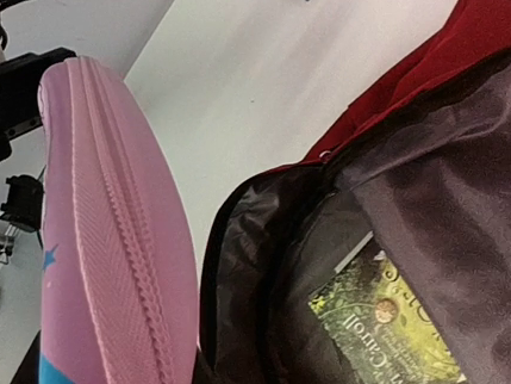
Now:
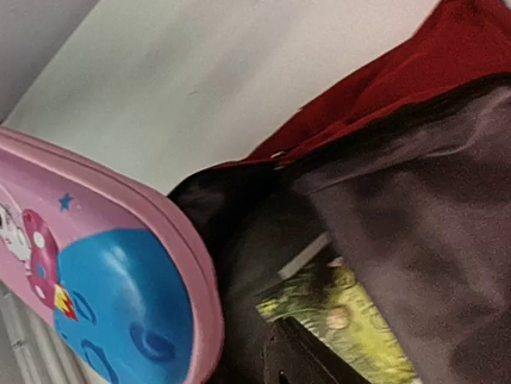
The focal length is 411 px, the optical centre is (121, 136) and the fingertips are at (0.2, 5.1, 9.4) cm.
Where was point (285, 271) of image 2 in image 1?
[338, 267]
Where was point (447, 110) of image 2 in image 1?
[467, 89]
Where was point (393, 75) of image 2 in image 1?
[427, 61]
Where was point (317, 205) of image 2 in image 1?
[359, 200]
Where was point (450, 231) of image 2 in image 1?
[485, 217]
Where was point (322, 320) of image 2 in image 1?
[368, 314]
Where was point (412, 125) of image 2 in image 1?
[436, 109]
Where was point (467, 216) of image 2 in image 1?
[501, 199]
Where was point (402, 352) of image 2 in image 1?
[446, 345]
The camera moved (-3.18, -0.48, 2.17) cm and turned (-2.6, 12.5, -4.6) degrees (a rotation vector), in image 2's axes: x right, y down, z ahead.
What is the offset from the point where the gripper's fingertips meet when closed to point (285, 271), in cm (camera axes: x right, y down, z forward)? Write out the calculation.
Match in image 1: (338, 267)
Lens distortion: too large to triangulate
Depth by eye ≈ 29.9 cm
Right of the camera ≈ 13.1 cm
Down from the camera ≈ 10.7 cm
From the fingertips = (right, down, depth) - fingertips = (13.1, 10.7, 29.9) - (0.2, 5.1, 9.4) = (12.9, 5.6, 20.5) cm
If I closed now, would that point be between the fingertips? no
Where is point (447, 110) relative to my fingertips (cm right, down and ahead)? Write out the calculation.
Match in image 1: (467, 89)
Lens distortion: large, but it mostly cancels out here
With the camera's turn undone = (467, 89) rotated by (2.6, -12.5, 4.6) degrees = (340, 99)
Parallax in x = 340 - 447 = -107 px
Pixels from centre = 340 - 121 = 219 px
Depth = (focal length * move right - pixels from centre * move ahead) / parallax = (411 * (-3.18) - 219 * 2.17) / (-107) = (-1306.98 - 475.23) / (-107) = -1782.21 / (-107) = 16.7 cm
Right of the camera ≈ 17.0 cm
Down from the camera ≈ -1.4 cm
From the fingertips = (right, down, depth) - fingertips = (17.0, -1.4, 16.7) - (0.2, 5.1, 9.4) = (16.8, -6.5, 7.3) cm
If I closed now, would that point be between the fingertips? no
